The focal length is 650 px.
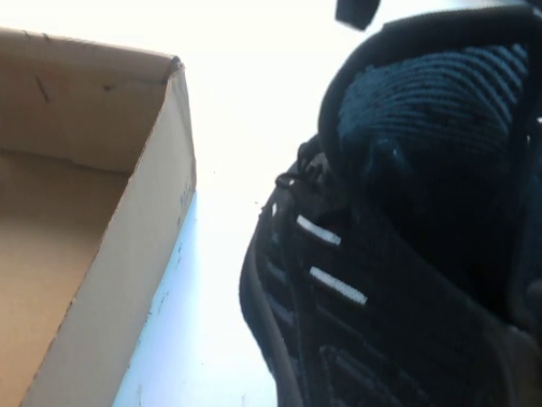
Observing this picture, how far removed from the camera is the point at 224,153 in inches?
21.52

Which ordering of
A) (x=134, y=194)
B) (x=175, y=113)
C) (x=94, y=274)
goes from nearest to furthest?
(x=94, y=274) < (x=134, y=194) < (x=175, y=113)

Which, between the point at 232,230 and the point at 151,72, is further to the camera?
the point at 232,230

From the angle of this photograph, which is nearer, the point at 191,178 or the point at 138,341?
the point at 138,341

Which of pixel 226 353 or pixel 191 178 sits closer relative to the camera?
pixel 226 353

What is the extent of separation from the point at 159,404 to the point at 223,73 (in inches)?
12.36

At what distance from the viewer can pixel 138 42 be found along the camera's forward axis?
24.92 inches

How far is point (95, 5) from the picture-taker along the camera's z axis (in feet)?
2.188

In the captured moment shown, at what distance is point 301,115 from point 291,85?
1.55 inches

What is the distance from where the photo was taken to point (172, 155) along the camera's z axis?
432 mm

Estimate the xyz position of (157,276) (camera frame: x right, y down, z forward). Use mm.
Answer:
(-79, 51, 455)

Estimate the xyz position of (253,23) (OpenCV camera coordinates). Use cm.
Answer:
(-1.7, -17.6, 65.2)

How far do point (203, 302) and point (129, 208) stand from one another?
0.398 ft

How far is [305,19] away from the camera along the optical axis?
0.656 m

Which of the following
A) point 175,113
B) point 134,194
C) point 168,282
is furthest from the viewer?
point 168,282

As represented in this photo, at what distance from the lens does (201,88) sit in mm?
594

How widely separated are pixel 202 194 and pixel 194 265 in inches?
2.62

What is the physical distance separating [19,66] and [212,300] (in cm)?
20.6

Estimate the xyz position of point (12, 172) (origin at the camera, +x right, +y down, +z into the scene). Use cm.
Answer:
(-20.3, -2.4, 52.7)

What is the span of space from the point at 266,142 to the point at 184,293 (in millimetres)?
157

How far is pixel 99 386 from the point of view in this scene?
37.6 centimetres

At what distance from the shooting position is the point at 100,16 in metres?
0.657

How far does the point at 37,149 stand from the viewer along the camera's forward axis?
0.527m
